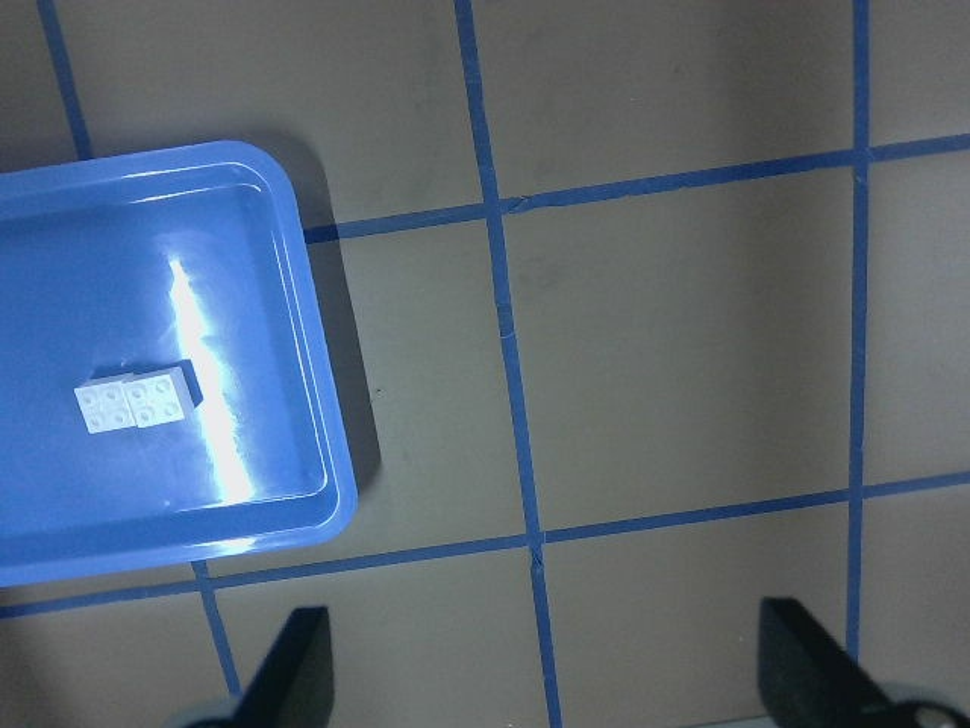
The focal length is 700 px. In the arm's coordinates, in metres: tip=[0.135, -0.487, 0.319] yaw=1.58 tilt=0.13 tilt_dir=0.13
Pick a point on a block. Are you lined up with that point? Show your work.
Block: at (159, 398)
Spot straight below the gripper: (499, 346)
Offset right in the image ~ -0.221 m
Offset up in the image ~ -0.026 m
Image right, in the arm's axes = (cos(yaw), sin(yaw)) = (cos(1.58), sin(1.58)) = (-0.009, 1.000)
Image up, in the arm's axes = (-sin(yaw), cos(yaw)) = (-1.000, -0.009)
Move = offset right * image right + offset up * image up = -0.221 * (-0.009, 1.000) + (-0.026) * (-1.000, -0.009) = (0.028, -0.221) m
Target = tip + move = (0.135, -0.487) + (0.028, -0.221) = (0.163, -0.708) m
Distance to move = sqrt(0.028**2 + (-0.221)**2) = 0.223 m
Lined up (within 0.02 m)? 0.223 >= 0.02, so no
